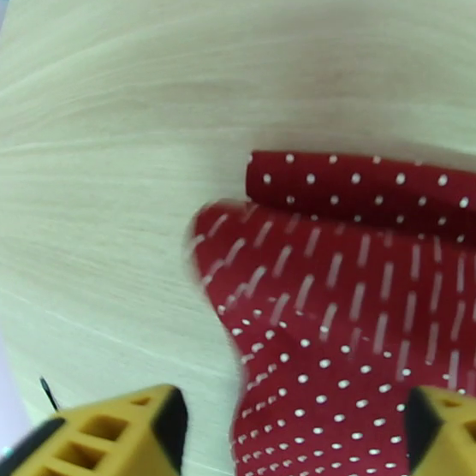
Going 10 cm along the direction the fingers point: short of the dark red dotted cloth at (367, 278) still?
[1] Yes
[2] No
[2]
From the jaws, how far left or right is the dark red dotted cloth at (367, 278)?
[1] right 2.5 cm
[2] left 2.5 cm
[1]
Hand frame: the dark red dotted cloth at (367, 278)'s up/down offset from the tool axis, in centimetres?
up 1.2 cm
